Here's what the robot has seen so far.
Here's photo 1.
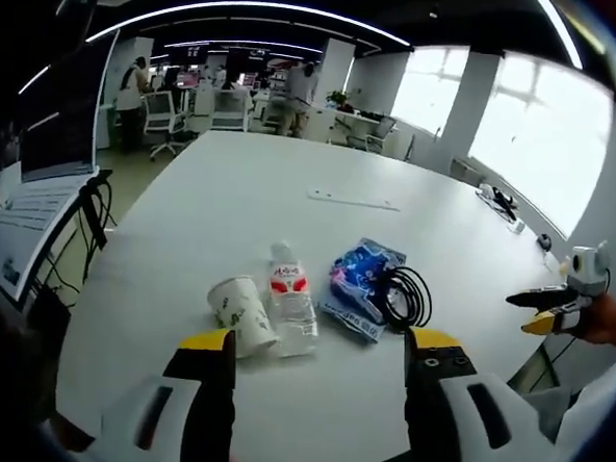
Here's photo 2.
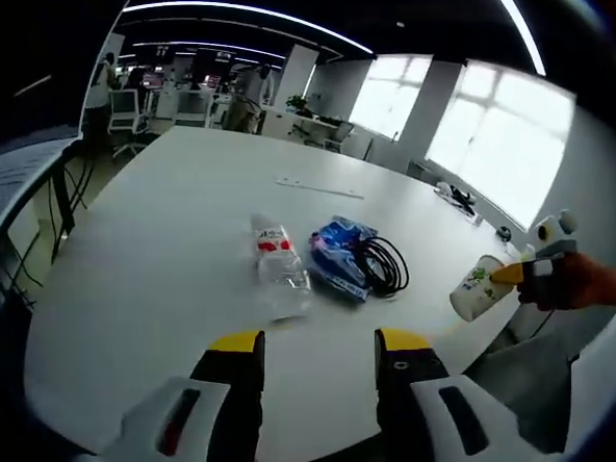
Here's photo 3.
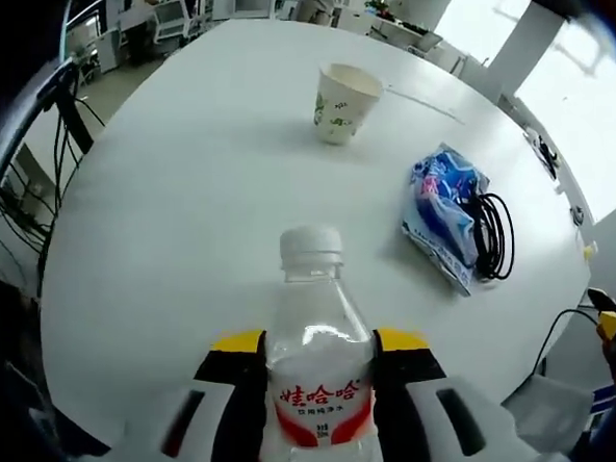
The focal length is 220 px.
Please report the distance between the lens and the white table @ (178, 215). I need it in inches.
6.9 inches
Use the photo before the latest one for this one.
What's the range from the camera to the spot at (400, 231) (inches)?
22.7 inches
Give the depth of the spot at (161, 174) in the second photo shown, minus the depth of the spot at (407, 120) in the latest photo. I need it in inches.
5.1 inches
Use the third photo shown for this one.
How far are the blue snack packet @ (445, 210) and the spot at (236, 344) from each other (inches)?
8.2 inches
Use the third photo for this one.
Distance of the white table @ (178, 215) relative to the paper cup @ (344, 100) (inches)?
7.4 inches
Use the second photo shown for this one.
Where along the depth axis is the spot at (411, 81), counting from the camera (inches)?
111.4 inches
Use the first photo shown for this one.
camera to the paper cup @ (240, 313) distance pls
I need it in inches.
8.6 inches
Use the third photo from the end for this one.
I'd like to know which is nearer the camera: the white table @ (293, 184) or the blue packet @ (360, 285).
the blue packet
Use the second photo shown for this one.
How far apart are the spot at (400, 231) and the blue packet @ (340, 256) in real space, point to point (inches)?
13.0 inches
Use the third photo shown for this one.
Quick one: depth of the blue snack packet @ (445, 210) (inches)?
7.3 inches
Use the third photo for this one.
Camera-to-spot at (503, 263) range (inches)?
8.2 inches
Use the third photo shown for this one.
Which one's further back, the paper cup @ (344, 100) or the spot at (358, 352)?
the paper cup @ (344, 100)
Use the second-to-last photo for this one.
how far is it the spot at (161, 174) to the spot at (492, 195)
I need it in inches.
109.4 inches
